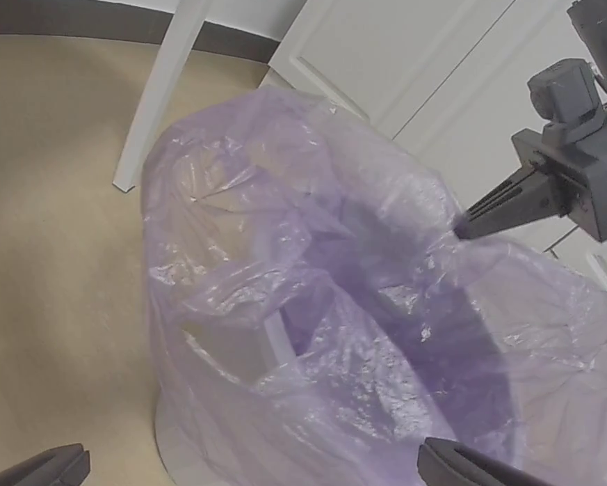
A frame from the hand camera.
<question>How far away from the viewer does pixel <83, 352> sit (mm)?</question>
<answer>300</answer>
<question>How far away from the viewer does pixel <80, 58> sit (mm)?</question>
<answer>614</answer>
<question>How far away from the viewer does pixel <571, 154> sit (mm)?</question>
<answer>197</answer>
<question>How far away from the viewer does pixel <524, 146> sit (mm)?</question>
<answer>245</answer>
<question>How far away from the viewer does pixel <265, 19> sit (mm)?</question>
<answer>1058</answer>
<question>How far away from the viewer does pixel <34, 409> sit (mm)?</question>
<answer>240</answer>
